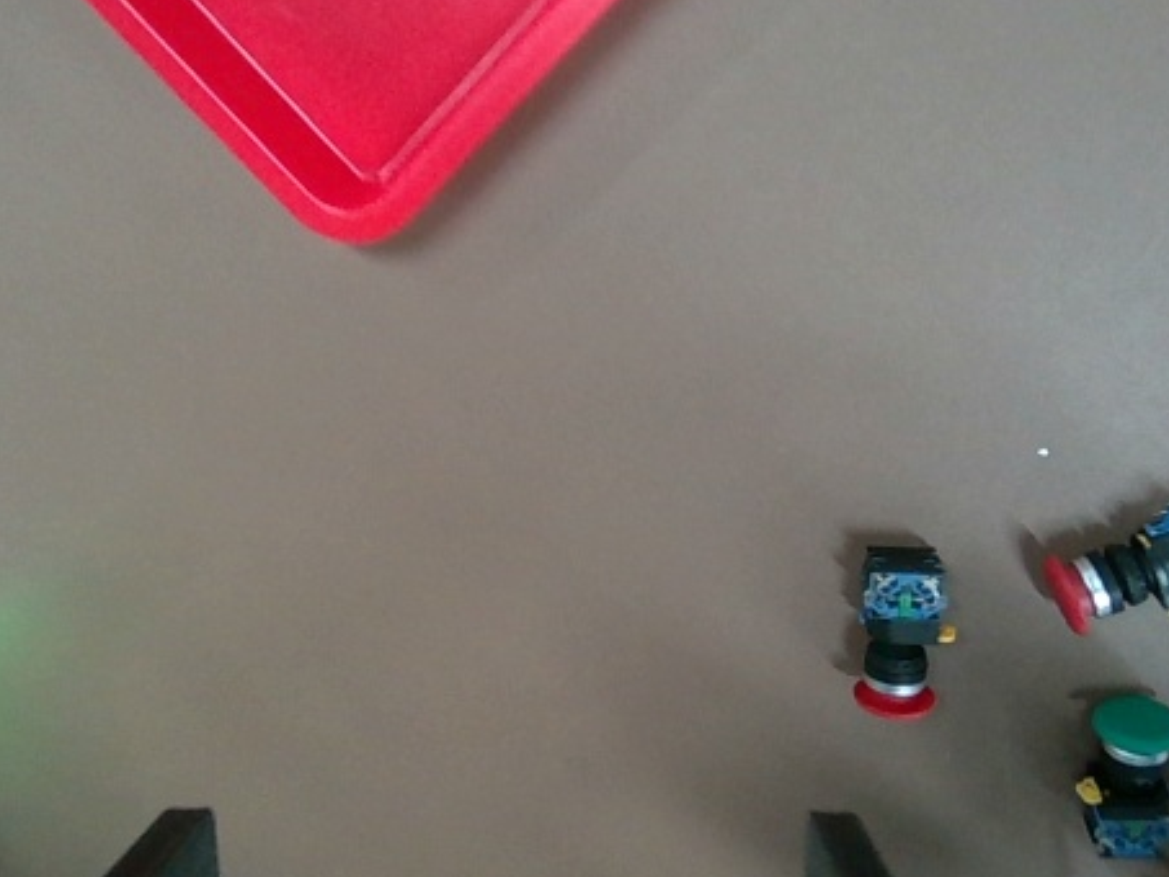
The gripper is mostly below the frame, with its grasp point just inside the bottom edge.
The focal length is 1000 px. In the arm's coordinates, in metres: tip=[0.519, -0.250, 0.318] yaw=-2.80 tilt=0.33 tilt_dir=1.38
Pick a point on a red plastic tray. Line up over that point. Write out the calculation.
Red plastic tray: at (352, 16)
Where the gripper would land: (671, 374)
Offset right in the image ≈ -0.137 m
Offset up in the image ≈ 0.156 m
Image right, in the arm's axes = (cos(yaw), sin(yaw)) = (cos(-2.80), sin(-2.80)) = (-0.942, -0.335)
Image up, in the arm's axes = (-sin(yaw), cos(yaw)) = (0.335, -0.942)
Move = offset right · image right + offset up · image up = -0.137 · (-0.942, -0.335) + 0.156 · (0.335, -0.942) = (0.181, -0.101) m
Target = tip + move = (0.519, -0.250) + (0.181, -0.101) = (0.700, -0.351) m
Distance to move = √(0.181² + (-0.101)²) = 0.207 m
Already lined up (within 0.02 m)? 0.207 ≥ 0.02, so no
